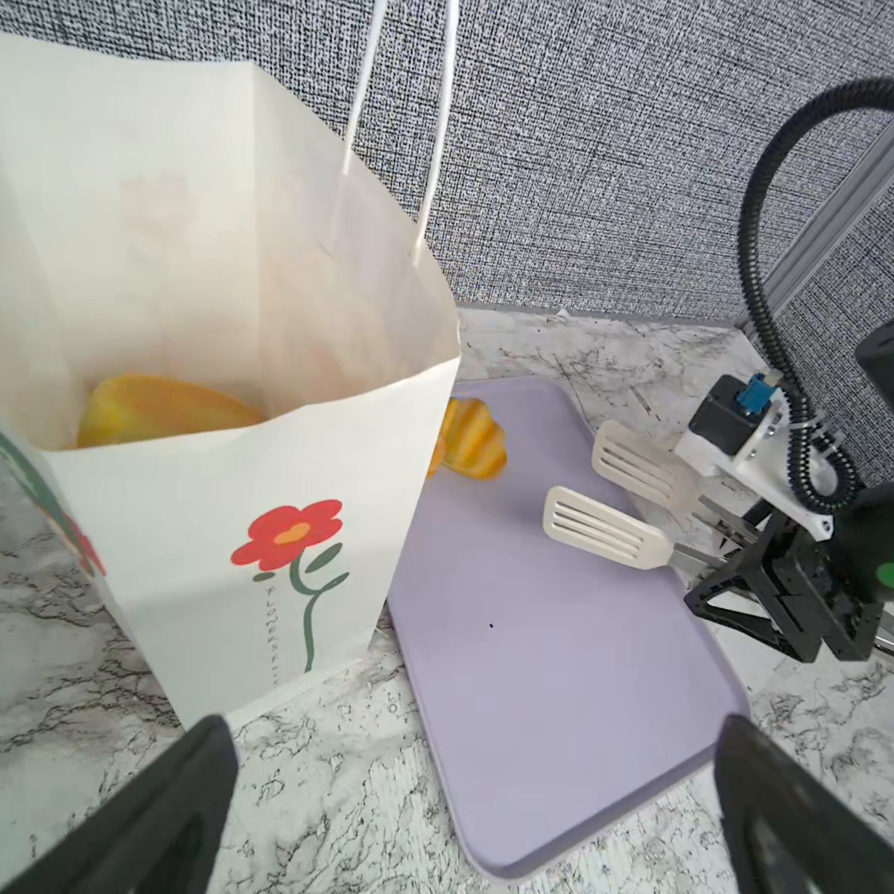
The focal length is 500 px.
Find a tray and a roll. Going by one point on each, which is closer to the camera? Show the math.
Tray: pixel (545, 697), depth: about 36.9 cm
Roll: pixel (472, 448), depth: about 44.6 cm
Depths: 36.9 < 44.6
Closer: tray
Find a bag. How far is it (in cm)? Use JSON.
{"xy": [198, 502], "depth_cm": 13.5}
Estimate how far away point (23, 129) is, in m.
0.20
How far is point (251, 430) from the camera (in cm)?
12.6
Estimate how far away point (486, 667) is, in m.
0.37
